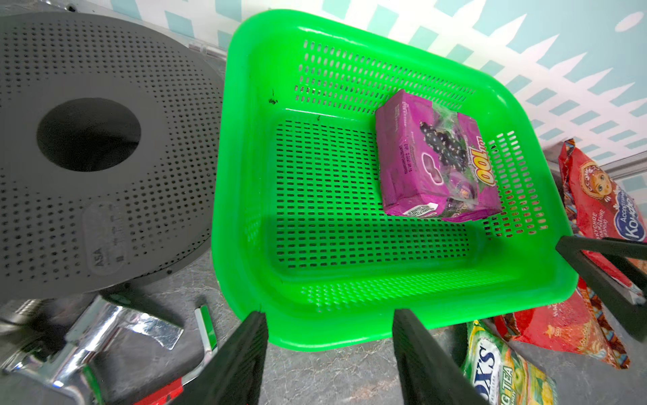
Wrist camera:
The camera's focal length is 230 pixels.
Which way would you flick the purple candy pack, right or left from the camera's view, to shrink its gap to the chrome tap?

Left.

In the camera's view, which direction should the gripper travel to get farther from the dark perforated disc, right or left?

Right.

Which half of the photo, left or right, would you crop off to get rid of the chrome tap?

Left.

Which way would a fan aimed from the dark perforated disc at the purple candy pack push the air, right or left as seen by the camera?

Right.

